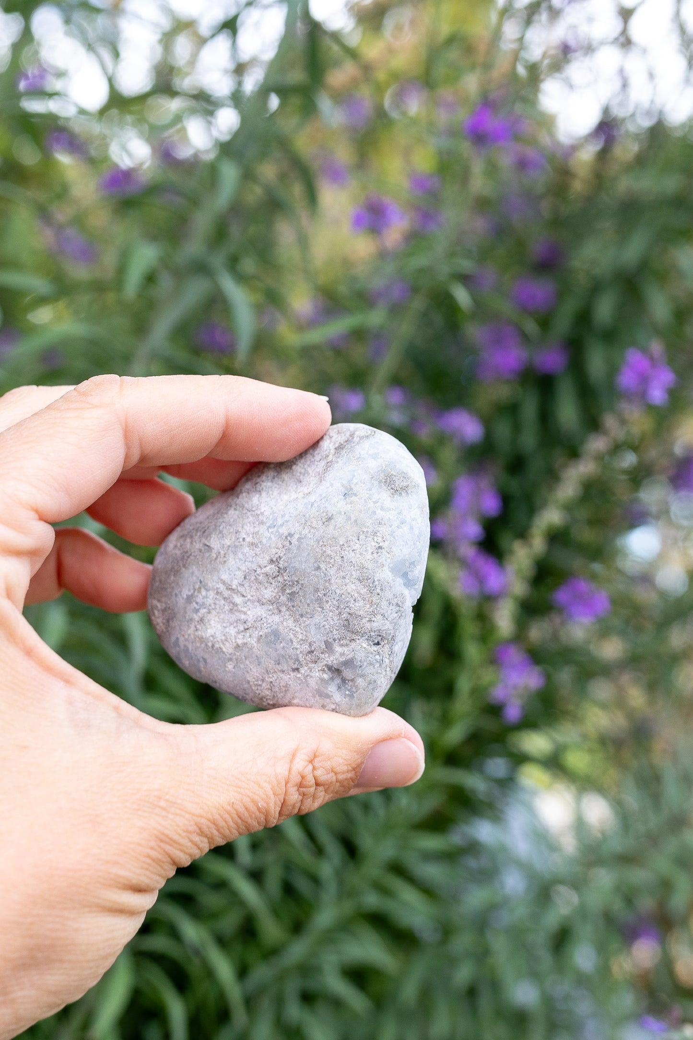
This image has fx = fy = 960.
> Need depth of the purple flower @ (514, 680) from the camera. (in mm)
roughly 403 millimetres
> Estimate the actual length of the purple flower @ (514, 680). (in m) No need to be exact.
roughly 0.03 metres
